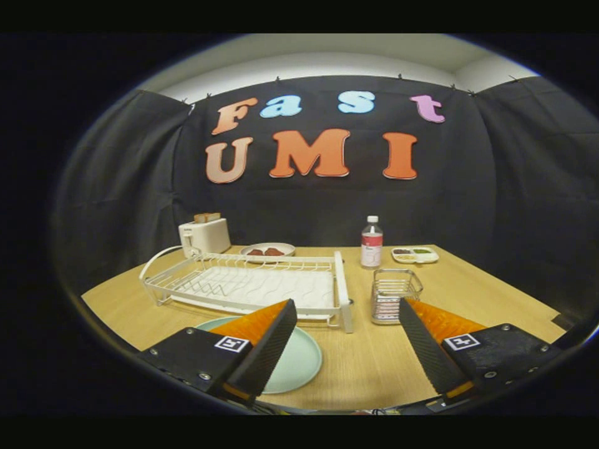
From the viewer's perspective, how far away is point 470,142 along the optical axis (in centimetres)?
61.3

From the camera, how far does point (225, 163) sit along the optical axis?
867 mm

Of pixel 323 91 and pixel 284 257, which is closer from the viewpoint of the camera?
pixel 284 257

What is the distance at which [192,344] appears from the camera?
72 millimetres

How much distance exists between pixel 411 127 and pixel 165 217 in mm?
1286

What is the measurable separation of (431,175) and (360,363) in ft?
2.735

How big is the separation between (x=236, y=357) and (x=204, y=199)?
0.973 meters

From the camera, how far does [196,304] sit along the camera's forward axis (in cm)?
36.1

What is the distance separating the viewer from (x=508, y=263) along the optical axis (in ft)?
1.755

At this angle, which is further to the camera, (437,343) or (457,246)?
(457,246)

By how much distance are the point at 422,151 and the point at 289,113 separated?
0.609 m

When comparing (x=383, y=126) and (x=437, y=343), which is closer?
(x=437, y=343)

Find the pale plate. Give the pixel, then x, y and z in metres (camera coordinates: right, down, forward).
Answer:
(302, 365), at (-0.008, 0.204, 0.203)

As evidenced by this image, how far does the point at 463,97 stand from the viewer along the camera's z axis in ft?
1.868

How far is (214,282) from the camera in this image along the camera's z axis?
0.486 metres

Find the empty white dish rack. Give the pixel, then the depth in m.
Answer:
(249, 287), 0.471 m

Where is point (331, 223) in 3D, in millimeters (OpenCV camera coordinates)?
(129, -5, 821)

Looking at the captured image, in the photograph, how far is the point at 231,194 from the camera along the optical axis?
883mm

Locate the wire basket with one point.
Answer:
(395, 293)

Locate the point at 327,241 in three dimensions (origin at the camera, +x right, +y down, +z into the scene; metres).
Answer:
(0.113, 0.081, 0.836)
